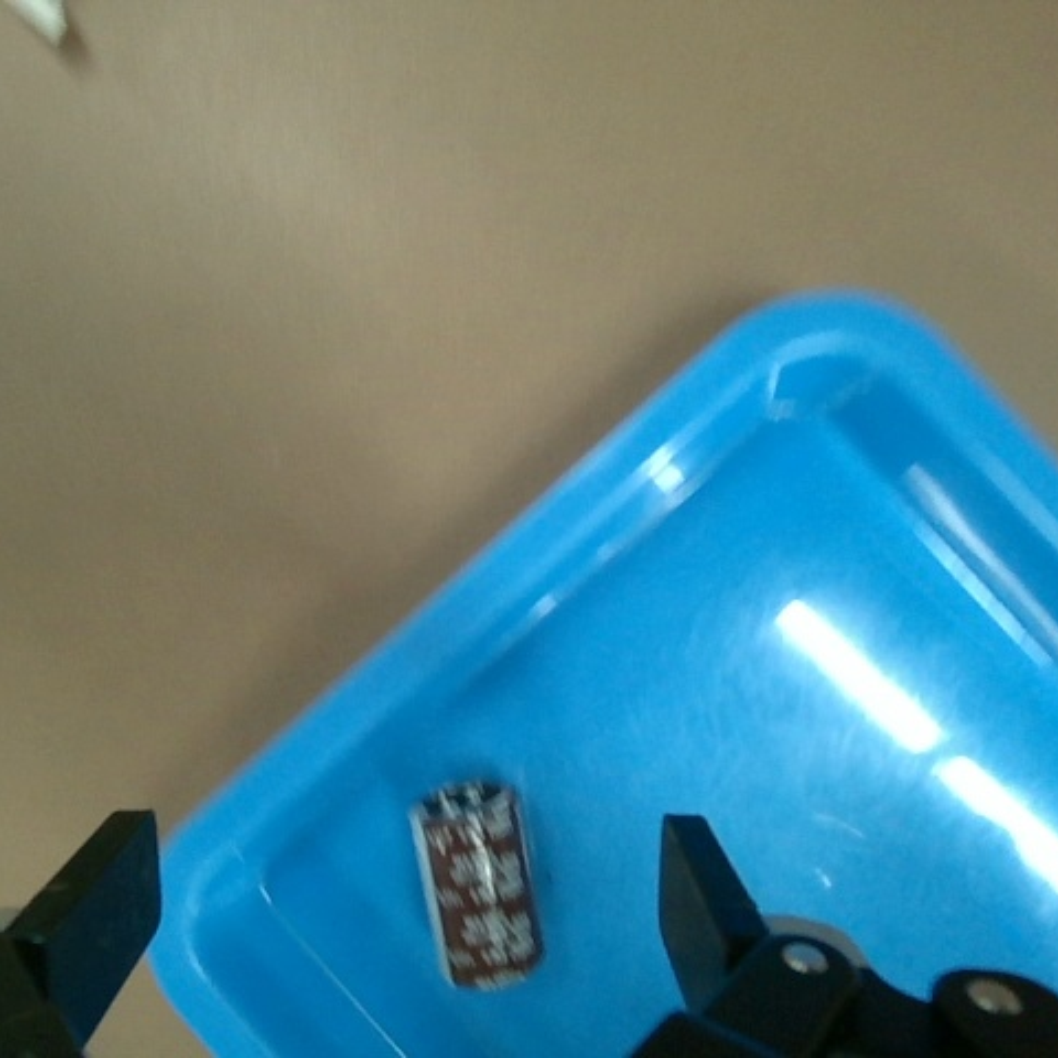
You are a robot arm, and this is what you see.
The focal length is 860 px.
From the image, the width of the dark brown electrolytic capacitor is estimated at 2.8 cm.
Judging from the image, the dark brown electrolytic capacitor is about 5.1 cm long.
